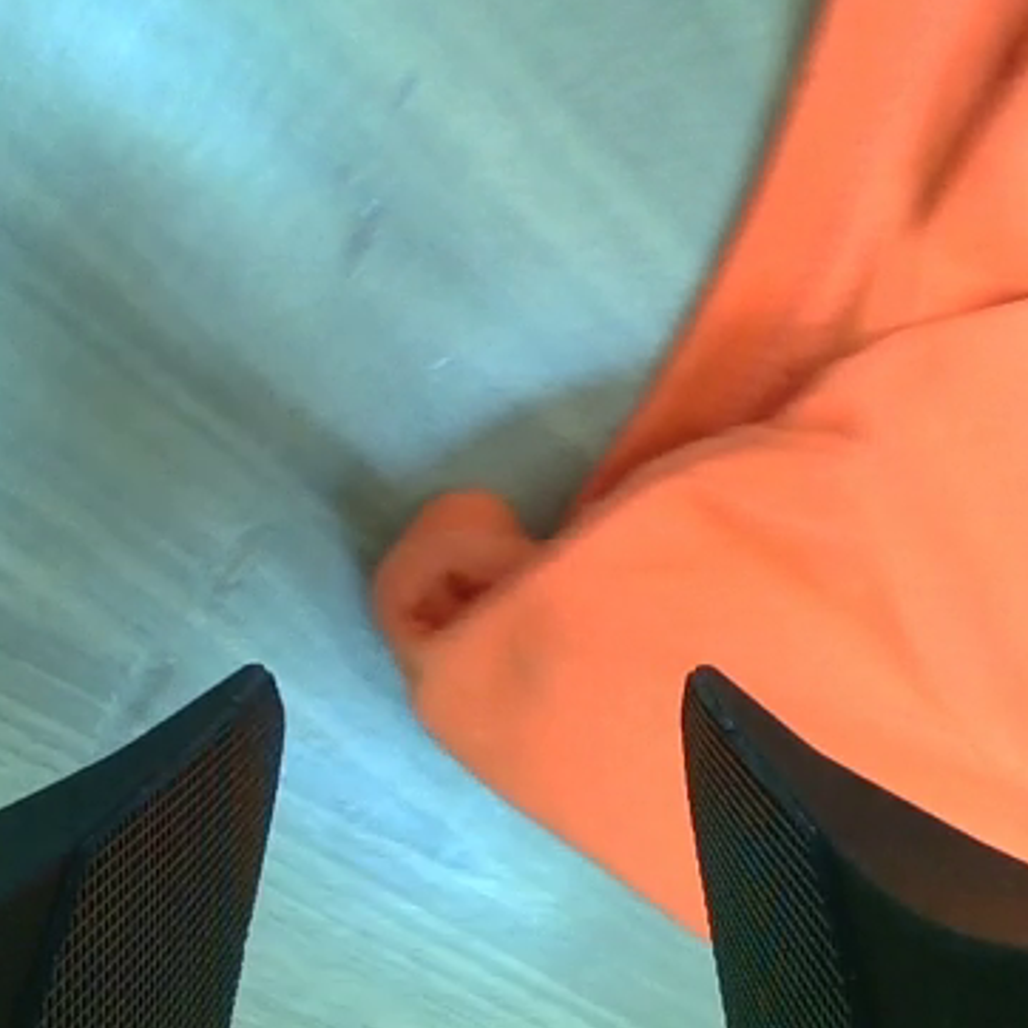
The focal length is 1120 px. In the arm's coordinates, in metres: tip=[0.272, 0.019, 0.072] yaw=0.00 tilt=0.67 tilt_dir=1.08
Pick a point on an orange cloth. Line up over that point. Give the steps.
Orange cloth: at (1009, 467)
Spot straight below the gripper: (379, 576)
Gap right in the image ≈ 0.136 m
Gap up in the image ≈ 0.011 m
Image right, in the arm's axes = (cos(yaw), sin(yaw)) = (cos(0.00), sin(0.00)) = (1.000, 0.000)
Image up, in the arm's axes = (-sin(yaw), cos(yaw)) = (0.000, 1.000)
Move = gap right · image right + gap up · image up = 0.136 · (1.000, 0.000) + 0.011 · (0.000, 1.000) = (0.136, 0.011) m
New position = tip + move = (0.272, 0.019) + (0.136, 0.011) = (0.408, 0.030) m
Length of the move = √(0.136² + 0.011²) = 0.136 m
Lined up before the move (within 0.02 m)? 0.136 ≥ 0.02, so no
